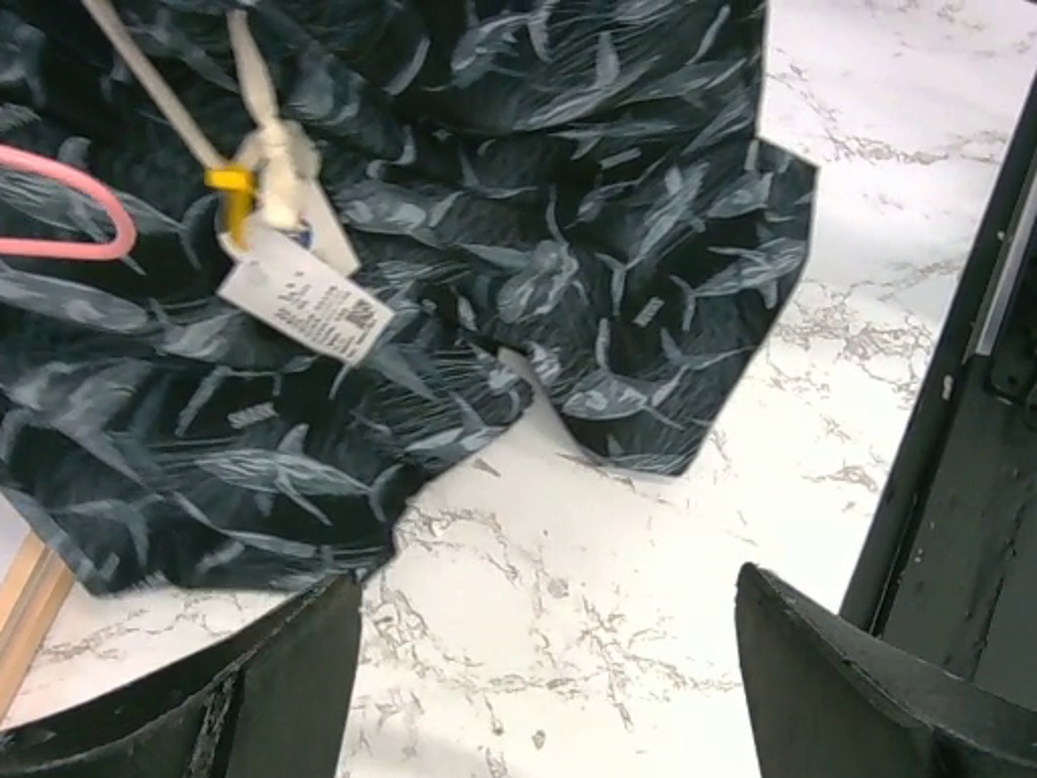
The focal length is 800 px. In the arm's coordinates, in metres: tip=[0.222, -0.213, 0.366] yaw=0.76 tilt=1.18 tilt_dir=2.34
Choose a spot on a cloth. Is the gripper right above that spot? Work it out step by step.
Cloth: pixel (550, 180)
Spot straight below the gripper: (577, 691)
Error right in the picture ~ -0.011 m
Error up in the picture ~ 0.303 m
Picture right, in the arm's axes = (cos(yaw), sin(yaw)) = (cos(0.76), sin(0.76)) = (0.725, 0.689)
Picture up, in the arm's axes = (-sin(yaw), cos(yaw)) = (-0.689, 0.725)
Move = error right * picture right + error up * picture up = -0.011 * (0.725, 0.689) + 0.303 * (-0.689, 0.725) = (-0.217, 0.212) m
Target = tip + move = (0.222, -0.213) + (-0.217, 0.212) = (0.005, -0.001) m
Distance to move = sqrt((-0.217)**2 + 0.212**2) = 0.303 m
Lined up (within 0.02 m)? 0.303 >= 0.02, so no
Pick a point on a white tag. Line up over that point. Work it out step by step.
White tag: pixel (275, 281)
Spot straight below the gripper: (577, 691)
Error right in the picture ~ -0.154 m
Error up in the picture ~ 0.203 m
Picture right, in the arm's axes = (cos(yaw), sin(yaw)) = (cos(0.76), sin(0.76)) = (0.725, 0.689)
Picture up, in the arm's axes = (-sin(yaw), cos(yaw)) = (-0.689, 0.725)
Move = error right * picture right + error up * picture up = -0.154 * (0.725, 0.689) + 0.203 * (-0.689, 0.725) = (-0.252, 0.041) m
Target = tip + move = (0.222, -0.213) + (-0.252, 0.041) = (-0.030, -0.172) m
Distance to move = sqrt((-0.252)**2 + 0.041**2) = 0.255 m
Lined up to begin with (within 0.02 m)? 0.255 >= 0.02, so no
